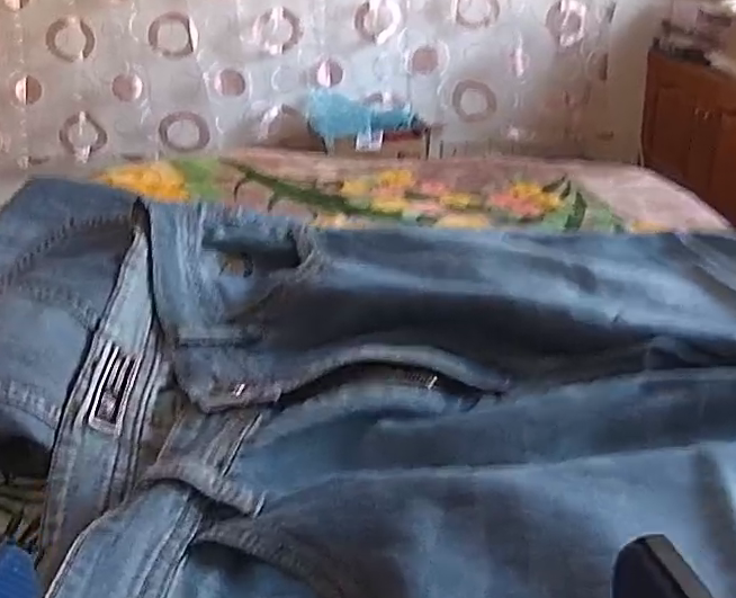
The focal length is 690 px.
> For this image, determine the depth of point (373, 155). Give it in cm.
Roughly 190.3 cm.
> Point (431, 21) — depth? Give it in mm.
Maybe 2002 mm.
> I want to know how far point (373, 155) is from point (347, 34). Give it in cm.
roughly 42.0 cm
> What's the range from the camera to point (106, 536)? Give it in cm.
23.7 cm, roughly.
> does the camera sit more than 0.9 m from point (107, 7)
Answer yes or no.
yes
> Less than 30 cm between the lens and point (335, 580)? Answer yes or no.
yes
